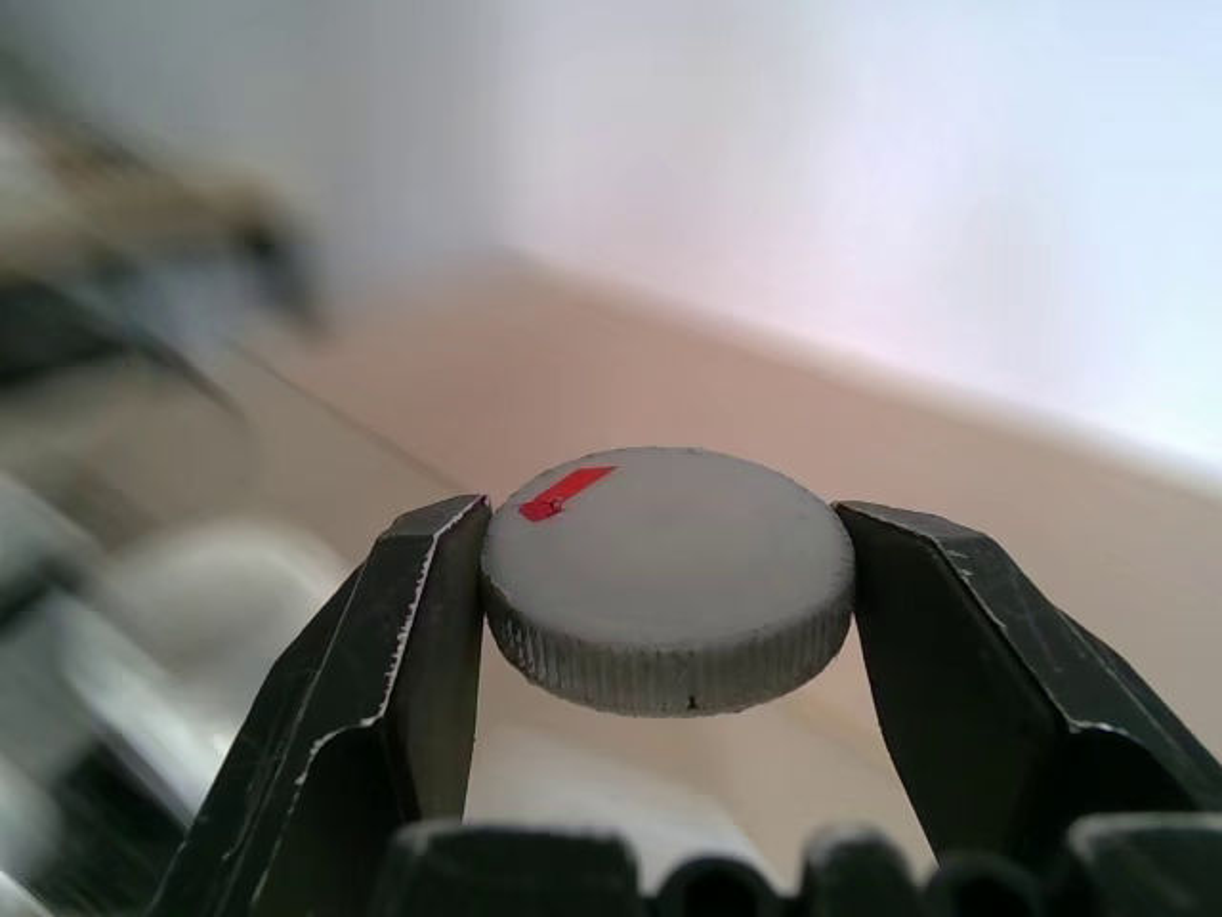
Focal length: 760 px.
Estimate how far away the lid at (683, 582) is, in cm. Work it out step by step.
Actual size ≈ 4.3 cm
Endpoints: (485, 582), (852, 582)
Apparent size = 852 - 485 = 367 px
Distance = focal length × actual size / apparent size = 760 × 4.3 / 367 = 8.9 cm
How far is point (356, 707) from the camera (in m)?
0.060
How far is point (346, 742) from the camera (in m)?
0.059
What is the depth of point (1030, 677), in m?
0.062
